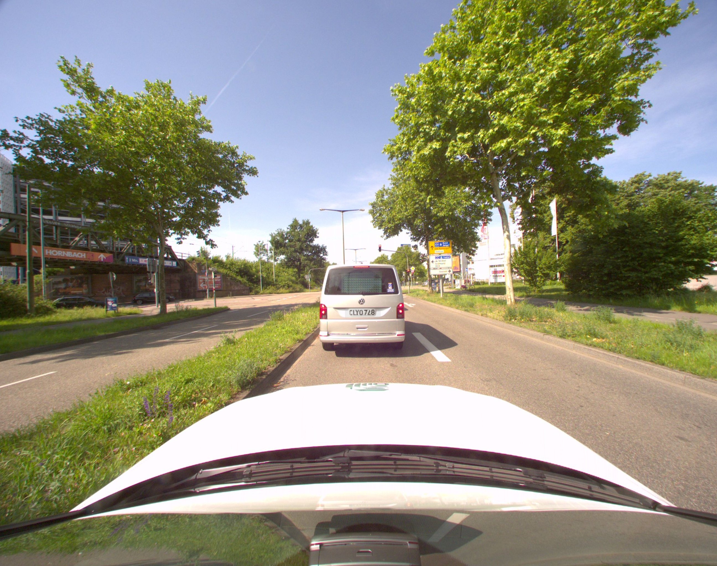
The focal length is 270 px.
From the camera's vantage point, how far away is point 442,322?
10.2 metres

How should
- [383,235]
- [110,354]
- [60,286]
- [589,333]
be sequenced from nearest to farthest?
[589,333] → [110,354] → [383,235] → [60,286]

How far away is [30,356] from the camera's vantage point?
740 centimetres

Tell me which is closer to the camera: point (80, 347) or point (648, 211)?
point (80, 347)

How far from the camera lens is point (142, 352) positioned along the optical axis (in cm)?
702

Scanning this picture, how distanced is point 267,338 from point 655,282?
18021mm

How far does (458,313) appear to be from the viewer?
42.5ft

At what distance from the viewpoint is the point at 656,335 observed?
5.70m

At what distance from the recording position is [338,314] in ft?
18.0

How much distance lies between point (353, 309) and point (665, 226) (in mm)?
16376

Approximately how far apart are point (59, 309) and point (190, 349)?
22.0 metres

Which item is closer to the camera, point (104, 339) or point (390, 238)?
point (104, 339)

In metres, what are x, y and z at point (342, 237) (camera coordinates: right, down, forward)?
(-2.48, -5.11, 31.83)

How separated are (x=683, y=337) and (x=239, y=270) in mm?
55068

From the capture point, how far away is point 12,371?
18.9 feet

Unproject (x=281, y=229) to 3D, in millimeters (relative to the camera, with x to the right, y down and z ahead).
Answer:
(-23885, -14740, 77734)

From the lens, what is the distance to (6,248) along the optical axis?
23949 mm

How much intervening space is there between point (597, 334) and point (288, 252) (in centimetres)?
7665

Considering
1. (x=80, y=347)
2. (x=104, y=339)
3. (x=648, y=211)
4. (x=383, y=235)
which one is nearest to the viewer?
(x=80, y=347)

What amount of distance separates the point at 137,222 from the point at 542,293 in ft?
97.0

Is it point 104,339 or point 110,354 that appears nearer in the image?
point 110,354

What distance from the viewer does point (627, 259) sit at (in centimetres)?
1332

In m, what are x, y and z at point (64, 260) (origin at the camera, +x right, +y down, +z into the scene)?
(-30.49, -2.07, 27.35)
